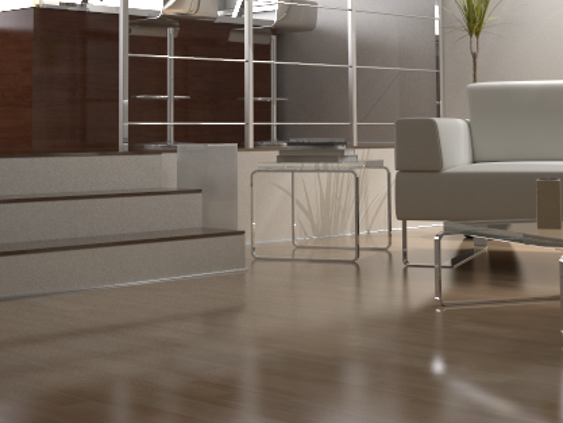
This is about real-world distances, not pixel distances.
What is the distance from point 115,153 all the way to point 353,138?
5.82 ft

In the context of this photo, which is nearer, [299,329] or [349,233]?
[299,329]

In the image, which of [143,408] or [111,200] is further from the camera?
[111,200]

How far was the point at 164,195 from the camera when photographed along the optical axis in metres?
4.65

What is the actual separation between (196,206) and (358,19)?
277 centimetres

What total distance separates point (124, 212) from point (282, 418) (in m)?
2.35

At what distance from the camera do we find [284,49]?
7612 millimetres

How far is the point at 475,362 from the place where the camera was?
2.78 meters

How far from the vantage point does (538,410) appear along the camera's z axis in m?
2.32

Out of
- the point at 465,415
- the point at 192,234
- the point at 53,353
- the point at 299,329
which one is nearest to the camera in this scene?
the point at 465,415

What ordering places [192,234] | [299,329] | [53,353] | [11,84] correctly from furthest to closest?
[11,84]
[192,234]
[299,329]
[53,353]

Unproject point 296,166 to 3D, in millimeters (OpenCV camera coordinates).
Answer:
(62, -188, 4930)

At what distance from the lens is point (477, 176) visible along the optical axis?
14.7 ft

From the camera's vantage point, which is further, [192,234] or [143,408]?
[192,234]

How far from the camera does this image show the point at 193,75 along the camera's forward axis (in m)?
7.06

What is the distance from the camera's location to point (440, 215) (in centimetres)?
453

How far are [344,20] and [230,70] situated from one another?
77cm

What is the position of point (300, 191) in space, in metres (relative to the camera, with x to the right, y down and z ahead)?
(0.09, -0.11, 5.91)

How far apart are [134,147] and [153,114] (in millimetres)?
895

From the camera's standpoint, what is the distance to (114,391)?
8.22ft

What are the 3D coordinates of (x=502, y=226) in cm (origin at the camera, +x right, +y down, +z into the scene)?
(64, 4, 348)

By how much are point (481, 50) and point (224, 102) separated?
1640 millimetres

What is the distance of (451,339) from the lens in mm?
3079
